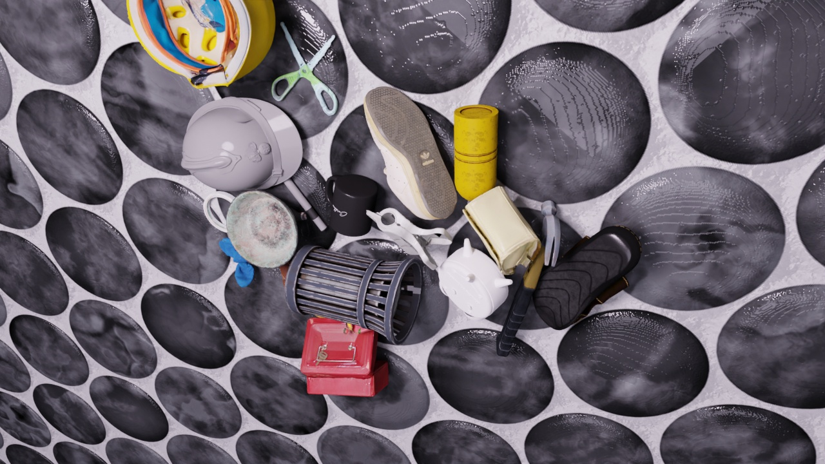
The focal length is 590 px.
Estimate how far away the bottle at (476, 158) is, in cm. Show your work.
Edges: (473, 104), (473, 199)
Real size parallel to the image plane ~ 15.5 cm
Size in the image = 199 - 104 = 95 px
Distance from the camera = focal length * real size / size in the image = 590 * 15.5 / 95 = 96.3 cm
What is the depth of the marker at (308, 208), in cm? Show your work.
Edges: (286, 180), (324, 230)
Real size parallel to the image plane ~ 12.3 cm
Size in the image = sqrt((324 - 286)**2 + (230 - 180)**2) = 63 px
Distance from the camera = focal length * real size / size in the image = 590 * 12.3 / 63 = 115.2 cm
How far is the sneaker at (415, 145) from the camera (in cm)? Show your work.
Edges: (380, 87), (436, 220)
Real size parallel to the image plane ~ 24.5 cm
Size in the image = sqrt((436 - 380)**2 + (220 - 87)**2) = 144 px
Distance from the camera = focal length * real size / size in the image = 590 * 24.5 / 144 = 100.4 cm
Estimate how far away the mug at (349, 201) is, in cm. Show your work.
Edges: (352, 174), (352, 236)
Real size parallel to the image plane ~ 11.5 cm
Size in the image = 236 - 174 = 62 px
Distance from the camera = focal length * real size / size in the image = 590 * 11.5 / 62 = 109.4 cm
